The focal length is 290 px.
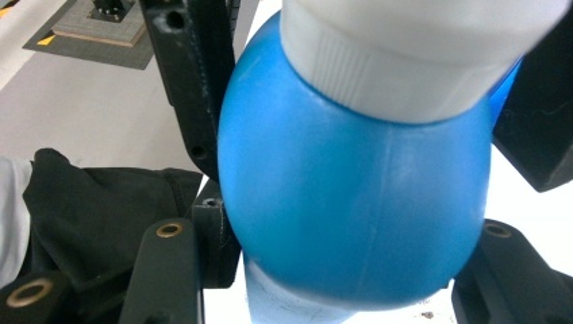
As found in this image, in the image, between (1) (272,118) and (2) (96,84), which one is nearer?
(1) (272,118)

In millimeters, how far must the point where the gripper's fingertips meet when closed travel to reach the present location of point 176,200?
369

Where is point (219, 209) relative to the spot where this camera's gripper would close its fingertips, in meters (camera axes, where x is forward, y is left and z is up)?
(-0.028, 0.028, -0.007)

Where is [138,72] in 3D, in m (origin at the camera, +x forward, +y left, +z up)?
(1.319, 0.665, 0.404)

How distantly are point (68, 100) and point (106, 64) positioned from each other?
0.775 feet

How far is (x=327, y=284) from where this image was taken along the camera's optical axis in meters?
0.060

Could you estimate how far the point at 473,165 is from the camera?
5.4 centimetres

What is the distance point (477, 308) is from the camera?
0.066 m

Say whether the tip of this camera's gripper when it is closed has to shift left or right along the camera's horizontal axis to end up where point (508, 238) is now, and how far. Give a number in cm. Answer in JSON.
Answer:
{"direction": "right", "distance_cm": 4.8}

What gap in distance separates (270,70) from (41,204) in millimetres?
469

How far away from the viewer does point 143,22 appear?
4.705ft

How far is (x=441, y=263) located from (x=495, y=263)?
17 mm

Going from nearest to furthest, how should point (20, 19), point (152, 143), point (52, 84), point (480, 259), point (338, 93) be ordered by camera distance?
point (338, 93) → point (480, 259) → point (152, 143) → point (52, 84) → point (20, 19)

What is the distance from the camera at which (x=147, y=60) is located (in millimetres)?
1354

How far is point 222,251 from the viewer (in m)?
0.080

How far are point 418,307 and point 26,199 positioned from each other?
0.493 meters

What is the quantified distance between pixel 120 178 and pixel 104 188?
2.6cm

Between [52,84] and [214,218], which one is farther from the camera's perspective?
[52,84]

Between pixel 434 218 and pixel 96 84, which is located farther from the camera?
pixel 96 84

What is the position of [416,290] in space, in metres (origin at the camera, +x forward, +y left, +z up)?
(0.060, -0.027, -0.026)

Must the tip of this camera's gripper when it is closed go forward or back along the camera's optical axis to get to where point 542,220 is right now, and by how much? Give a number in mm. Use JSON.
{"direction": "forward", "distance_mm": 199}

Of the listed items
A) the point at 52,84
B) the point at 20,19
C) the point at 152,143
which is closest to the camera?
the point at 152,143

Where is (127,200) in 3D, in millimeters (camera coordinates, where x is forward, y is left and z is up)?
(413, 224, -55)

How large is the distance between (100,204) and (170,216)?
0.095 meters

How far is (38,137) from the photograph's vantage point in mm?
1146

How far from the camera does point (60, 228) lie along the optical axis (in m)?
0.378

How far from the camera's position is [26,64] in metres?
1.335
